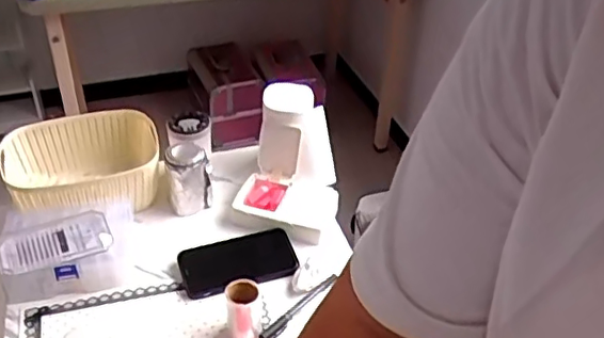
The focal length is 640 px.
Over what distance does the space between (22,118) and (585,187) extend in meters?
2.40

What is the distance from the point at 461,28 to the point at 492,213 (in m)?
1.84

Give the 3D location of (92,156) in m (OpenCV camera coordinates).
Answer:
(-0.324, -0.020, 0.980)

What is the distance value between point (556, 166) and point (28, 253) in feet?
2.20

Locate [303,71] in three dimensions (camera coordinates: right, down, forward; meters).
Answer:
(0.005, -0.343, 2.244)

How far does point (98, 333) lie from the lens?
2.467 ft

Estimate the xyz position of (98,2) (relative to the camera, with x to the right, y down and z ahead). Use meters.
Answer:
(-0.526, -0.430, 1.638)

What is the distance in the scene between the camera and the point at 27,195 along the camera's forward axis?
814 mm

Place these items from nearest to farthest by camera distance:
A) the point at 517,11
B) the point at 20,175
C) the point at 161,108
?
the point at 517,11
the point at 20,175
the point at 161,108

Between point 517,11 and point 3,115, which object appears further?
point 3,115

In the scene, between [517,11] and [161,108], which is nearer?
[517,11]

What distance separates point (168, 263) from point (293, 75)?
1492 mm

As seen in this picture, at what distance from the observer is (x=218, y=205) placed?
0.93 meters

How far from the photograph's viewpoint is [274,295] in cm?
81.1

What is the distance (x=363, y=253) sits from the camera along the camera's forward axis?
0.39 m

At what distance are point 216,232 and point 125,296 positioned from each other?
0.15 metres

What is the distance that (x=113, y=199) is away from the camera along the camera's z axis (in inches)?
34.19

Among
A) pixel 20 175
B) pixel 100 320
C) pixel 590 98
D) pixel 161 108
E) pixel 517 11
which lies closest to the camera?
pixel 590 98

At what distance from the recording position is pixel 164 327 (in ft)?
2.47

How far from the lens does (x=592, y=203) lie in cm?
25.2

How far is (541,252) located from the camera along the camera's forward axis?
0.912 ft

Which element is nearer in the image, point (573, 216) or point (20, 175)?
point (573, 216)

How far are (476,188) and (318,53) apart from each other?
2279 millimetres
